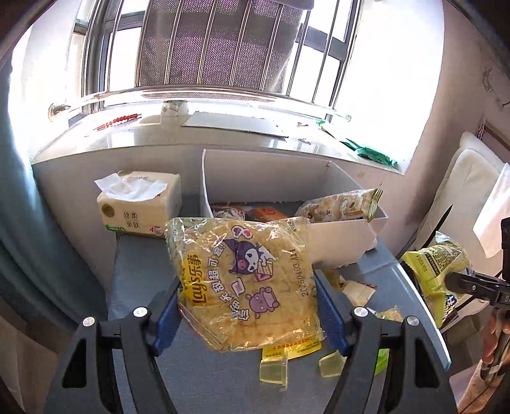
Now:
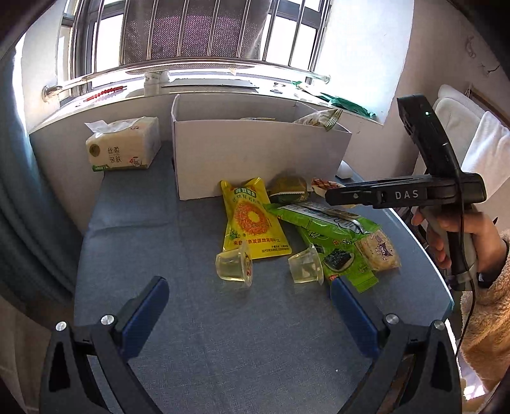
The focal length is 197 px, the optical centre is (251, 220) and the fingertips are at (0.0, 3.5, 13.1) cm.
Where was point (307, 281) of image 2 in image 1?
[333, 376]
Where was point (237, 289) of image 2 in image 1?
[273, 387]
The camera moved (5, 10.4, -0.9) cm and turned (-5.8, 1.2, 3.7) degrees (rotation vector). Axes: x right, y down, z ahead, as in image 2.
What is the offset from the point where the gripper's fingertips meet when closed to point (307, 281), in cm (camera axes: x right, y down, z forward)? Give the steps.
Same point in image 1: (333, 376)
Lens distortion: too large to triangulate
Depth by eye ≈ 20.2 cm
Right of the camera ≈ 6.1 cm
Down from the camera ≈ 6.7 cm
From the fingertips = (right, down, depth) - fingertips = (6.1, 6.7, 20.2) - (0.0, 3.5, 13.1) = (6.1, 3.2, 7.1) cm
Between the fingers? no
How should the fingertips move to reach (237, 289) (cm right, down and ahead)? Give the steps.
Same point in image 1: (273, 387)
Lens distortion: too large to triangulate
Depth by eye ≈ 19.6 cm
Right of the camera ≈ -1.5 cm
Down from the camera ≈ 7.2 cm
From the fingertips = (right, down, depth) - fingertips = (-1.5, 7.2, 19.6) - (0.0, 3.5, 13.1) = (-1.5, 3.7, 6.5) cm
Between the fingers? no
